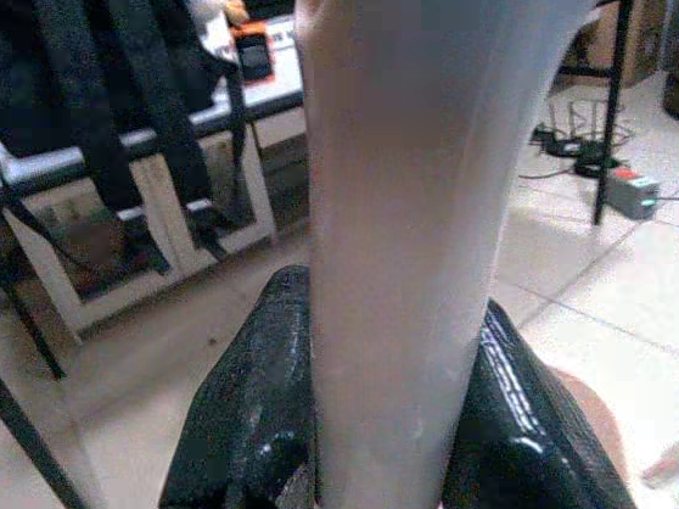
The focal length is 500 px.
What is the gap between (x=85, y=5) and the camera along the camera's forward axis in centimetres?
50.2

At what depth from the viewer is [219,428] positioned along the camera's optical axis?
0.186ft

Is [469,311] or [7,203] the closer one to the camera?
[469,311]

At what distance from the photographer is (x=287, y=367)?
61 millimetres

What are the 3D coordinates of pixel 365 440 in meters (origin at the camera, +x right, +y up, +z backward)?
(0.003, -0.024, -0.064)

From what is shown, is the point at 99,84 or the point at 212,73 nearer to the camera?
the point at 99,84

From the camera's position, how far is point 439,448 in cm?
6.5

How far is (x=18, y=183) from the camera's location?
1.822 ft

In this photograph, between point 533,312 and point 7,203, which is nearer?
point 7,203

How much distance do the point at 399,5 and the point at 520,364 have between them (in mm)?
43

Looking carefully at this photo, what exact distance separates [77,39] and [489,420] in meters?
0.55

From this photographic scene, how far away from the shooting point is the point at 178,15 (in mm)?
626

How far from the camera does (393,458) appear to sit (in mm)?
65

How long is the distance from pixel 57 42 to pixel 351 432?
54.2 centimetres

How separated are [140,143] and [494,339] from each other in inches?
24.43

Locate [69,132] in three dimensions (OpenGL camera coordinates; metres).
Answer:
(-0.329, 0.149, -0.596)

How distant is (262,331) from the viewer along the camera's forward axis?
0.218 ft

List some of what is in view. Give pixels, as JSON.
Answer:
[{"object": "pale broom handle", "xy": [402, 233]}]
